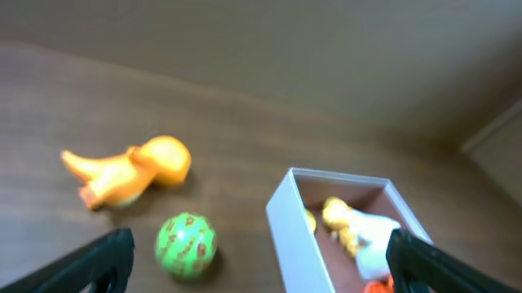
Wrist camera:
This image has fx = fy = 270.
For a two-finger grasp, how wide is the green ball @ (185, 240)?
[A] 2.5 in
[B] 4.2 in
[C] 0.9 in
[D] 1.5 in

A

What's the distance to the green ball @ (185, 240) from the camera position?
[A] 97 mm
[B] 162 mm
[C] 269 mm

C

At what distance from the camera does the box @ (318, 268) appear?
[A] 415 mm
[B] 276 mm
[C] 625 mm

B

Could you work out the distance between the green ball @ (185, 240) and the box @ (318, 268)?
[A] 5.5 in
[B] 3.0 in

A

